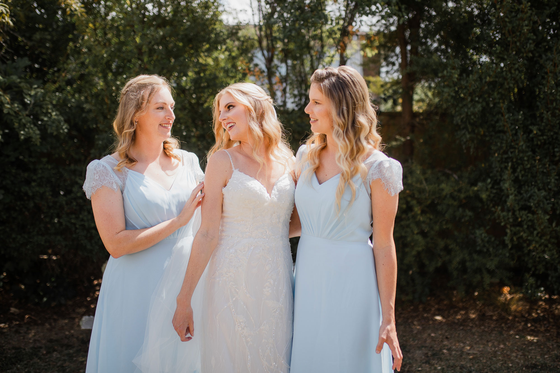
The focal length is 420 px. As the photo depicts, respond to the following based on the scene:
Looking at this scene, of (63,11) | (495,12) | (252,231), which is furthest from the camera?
(63,11)

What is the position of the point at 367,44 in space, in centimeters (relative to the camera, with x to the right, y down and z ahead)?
(114, -185, 550)

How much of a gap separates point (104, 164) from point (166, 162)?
412 millimetres

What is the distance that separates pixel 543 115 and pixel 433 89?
1120 millimetres

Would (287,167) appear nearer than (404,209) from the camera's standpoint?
Yes

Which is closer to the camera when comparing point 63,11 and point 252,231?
point 252,231

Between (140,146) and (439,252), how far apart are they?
3544 millimetres

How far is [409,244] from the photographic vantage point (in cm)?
471

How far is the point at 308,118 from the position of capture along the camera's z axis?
4.79 m

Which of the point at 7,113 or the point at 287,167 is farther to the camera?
the point at 7,113

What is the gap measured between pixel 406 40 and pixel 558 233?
2.80 meters

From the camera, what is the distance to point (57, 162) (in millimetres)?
5043

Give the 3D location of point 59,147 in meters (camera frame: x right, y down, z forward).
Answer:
(-2.53, -0.45, 4.84)

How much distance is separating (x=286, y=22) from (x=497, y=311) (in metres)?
4.02

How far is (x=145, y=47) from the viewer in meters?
4.54

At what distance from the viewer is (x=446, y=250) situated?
15.9ft

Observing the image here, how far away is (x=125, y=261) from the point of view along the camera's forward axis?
8.09 ft

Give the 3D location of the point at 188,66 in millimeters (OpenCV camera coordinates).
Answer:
(-1025, -1338, 4699)

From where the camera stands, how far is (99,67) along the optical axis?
458cm

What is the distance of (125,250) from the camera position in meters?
2.35

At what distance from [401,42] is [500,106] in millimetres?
1547

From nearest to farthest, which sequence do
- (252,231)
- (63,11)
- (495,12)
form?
(252,231), (495,12), (63,11)

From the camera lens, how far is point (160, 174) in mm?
2576
